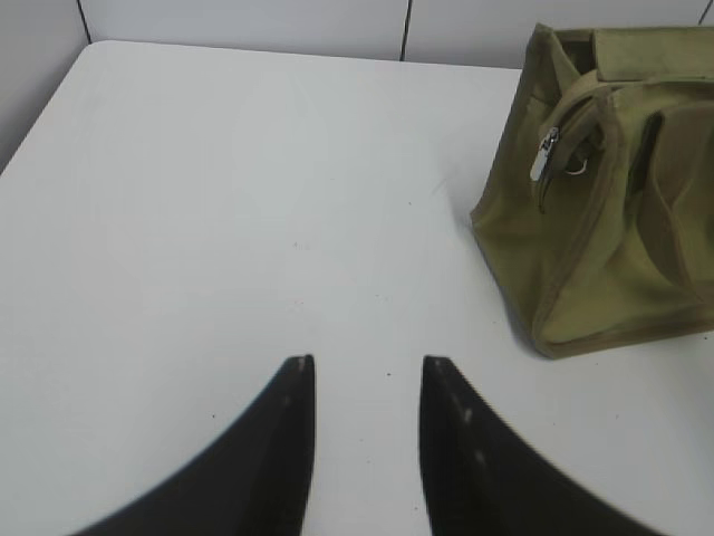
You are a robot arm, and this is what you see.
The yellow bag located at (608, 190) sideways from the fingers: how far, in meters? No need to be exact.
0.15 meters to the right

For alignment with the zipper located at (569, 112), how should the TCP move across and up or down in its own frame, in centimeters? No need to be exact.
13 centimeters to the right, then 3 centimeters up

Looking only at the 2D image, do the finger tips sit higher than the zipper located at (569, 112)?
no

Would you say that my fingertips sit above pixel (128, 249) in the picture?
no

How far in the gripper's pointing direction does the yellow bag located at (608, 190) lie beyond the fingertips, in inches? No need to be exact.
9 inches

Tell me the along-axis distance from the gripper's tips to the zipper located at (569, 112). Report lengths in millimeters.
265 millimeters

